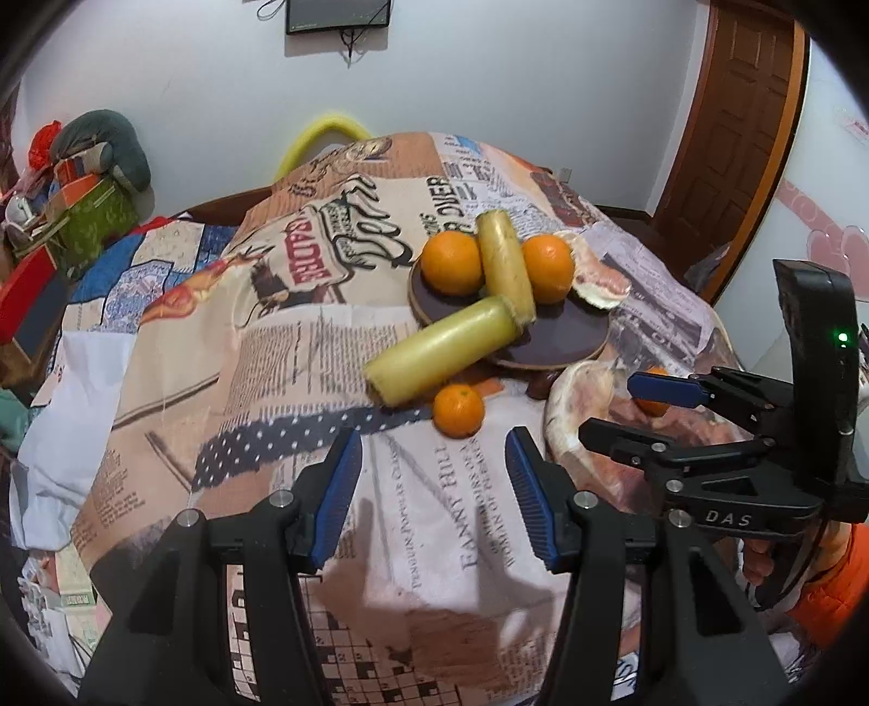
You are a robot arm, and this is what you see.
Which object lies further away from the lens, the newspaper-print cloth seen at (446,522) or the dark round plate seen at (547,342)? Tell me briefly.
The dark round plate, by depth.

In the actual world, the pomelo segment seen at (597,279) is how far from the dark round plate seen at (547,342) in millimetres? Tell me briefly.
Roughly 93 millimeters in a straight line.

How wide do my fingers need to spread to hold the small mandarin seen at (459,410) in millimetres? Tell me briefly.
Maybe 32 millimeters.

